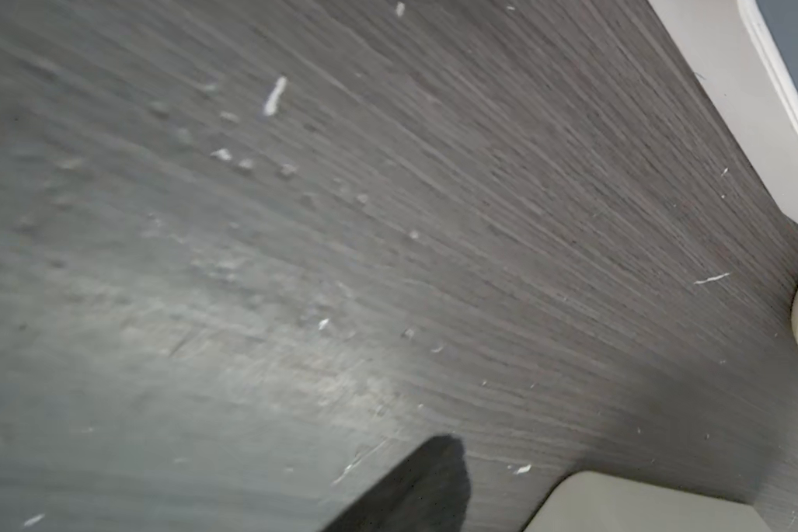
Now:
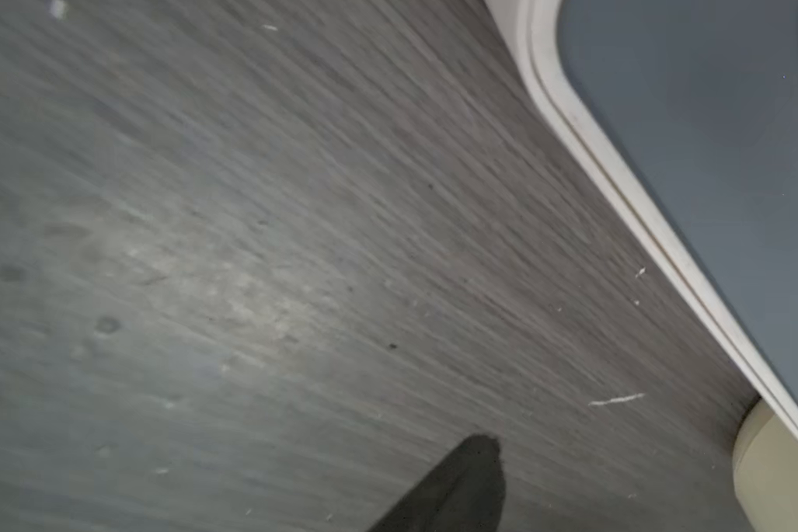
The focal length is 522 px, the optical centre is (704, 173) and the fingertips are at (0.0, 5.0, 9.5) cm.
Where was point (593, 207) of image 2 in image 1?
[694, 121]
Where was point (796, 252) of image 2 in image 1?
out of view
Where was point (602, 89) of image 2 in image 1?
[770, 10]
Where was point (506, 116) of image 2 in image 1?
[642, 57]
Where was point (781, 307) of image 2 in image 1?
out of view
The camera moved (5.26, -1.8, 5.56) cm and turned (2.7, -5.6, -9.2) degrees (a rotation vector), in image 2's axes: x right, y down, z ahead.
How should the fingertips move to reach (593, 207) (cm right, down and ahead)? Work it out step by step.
In image 1: (694, 121)
Lens distortion: small
Without the rotation = (694, 121) rotated by (-2.7, 5.6, 9.2) degrees = (751, 149)
Shift in x = 751 - 593 = 158 px
Pixels from centre = 751 - 704 = 47 px
Depth = (focal length × move right - pixels from centre × move ahead) / shift = (522 × 5.26 - 47 × 5.56) / 158 = (2745.72 - 261.32) / 158 = 2484.4 / 158 = 15.7 cm
Right of the camera = (x - centre x) × depth / focal length = (593 - 704) × 15.7 / 522 = -3.3 cm
Down from the camera = (y - centre y) × depth / focal length = (207 - 173) × 15.7 / 522 = 1.0 cm
Offset = (right, down, depth) - fingertips = (-3.3, 1.0, 15.7) - (0.0, 5.0, 9.5) = (-3.3, -4.0, 6.2) cm
Would the fingertips close on that exact spot? no
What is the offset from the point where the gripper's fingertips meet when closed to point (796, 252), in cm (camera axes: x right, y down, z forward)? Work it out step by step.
In image 1: out of view, so can't triangulate
Estimated depth ≈ 11.5 cm
Right of the camera = (x - centre x) × depth / focal length = (796 - 704) × 11.5 / 522 = 2.0 cm
Down from the camera = (y - centre y) × depth / focal length = (252 - 173) × 11.5 / 522 = 1.7 cm
Offset = (right, down, depth) - fingertips = (2.0, 1.7, 11.5) - (0.0, 5.0, 9.5) = (2.0, -3.3, 2.0) cm
Would the fingertips close on that exact spot? no
